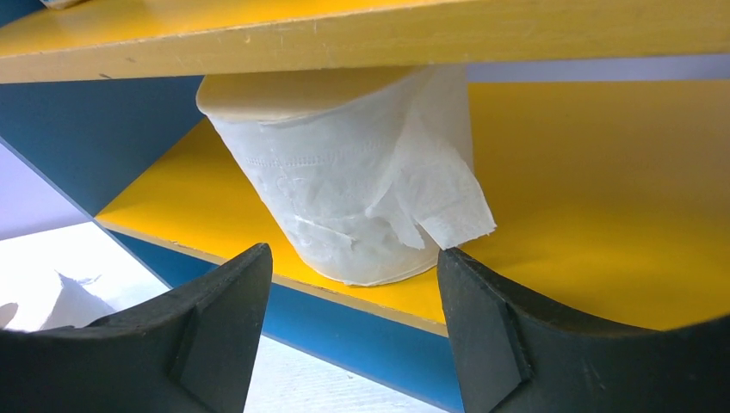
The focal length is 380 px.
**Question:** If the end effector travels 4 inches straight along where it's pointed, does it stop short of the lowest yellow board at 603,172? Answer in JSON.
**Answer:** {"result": false}

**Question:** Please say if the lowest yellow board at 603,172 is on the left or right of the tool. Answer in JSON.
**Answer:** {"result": "right"}

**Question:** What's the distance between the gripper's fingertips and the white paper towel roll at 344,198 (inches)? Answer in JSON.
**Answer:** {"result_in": 0.9}

